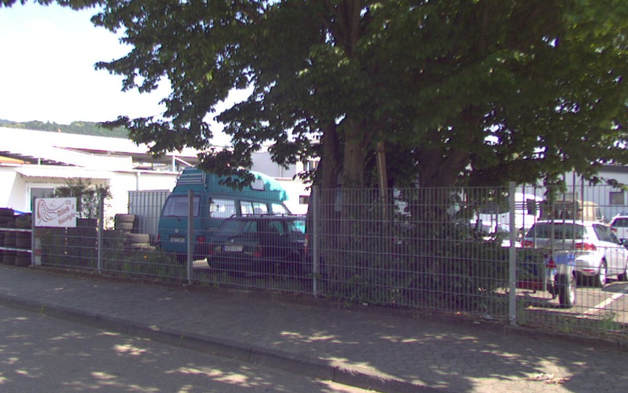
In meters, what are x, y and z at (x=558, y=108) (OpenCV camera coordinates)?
(3.27, -1.16, 8.33)

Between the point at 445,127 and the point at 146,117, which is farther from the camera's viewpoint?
the point at 146,117

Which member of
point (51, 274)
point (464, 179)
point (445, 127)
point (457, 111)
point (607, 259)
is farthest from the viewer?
point (607, 259)

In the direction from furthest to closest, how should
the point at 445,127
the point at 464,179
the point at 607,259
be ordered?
the point at 607,259, the point at 464,179, the point at 445,127

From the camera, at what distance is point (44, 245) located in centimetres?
1192

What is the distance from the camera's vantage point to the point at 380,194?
852cm

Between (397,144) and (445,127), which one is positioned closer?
(445,127)

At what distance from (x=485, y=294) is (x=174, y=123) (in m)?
5.57

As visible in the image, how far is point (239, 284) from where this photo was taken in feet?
31.2

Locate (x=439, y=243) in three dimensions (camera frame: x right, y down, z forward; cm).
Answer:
(175, 65, 850)

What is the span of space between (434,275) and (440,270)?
8.1 inches

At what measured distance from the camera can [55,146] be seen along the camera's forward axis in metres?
51.5

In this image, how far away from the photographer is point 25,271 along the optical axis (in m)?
11.6

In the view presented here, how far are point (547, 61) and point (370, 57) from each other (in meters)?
3.29

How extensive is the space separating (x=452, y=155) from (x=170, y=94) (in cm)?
544

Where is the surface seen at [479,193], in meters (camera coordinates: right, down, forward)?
(2.24, -0.05, 8.31)

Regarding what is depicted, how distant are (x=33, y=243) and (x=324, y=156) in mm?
7298

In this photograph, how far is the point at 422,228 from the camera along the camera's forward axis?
8.43 metres

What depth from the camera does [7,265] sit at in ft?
41.9

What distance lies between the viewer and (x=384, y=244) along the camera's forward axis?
310 inches

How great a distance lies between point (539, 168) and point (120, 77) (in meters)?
7.13

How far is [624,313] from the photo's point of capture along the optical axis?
9190 millimetres

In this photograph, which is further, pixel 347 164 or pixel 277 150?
pixel 277 150
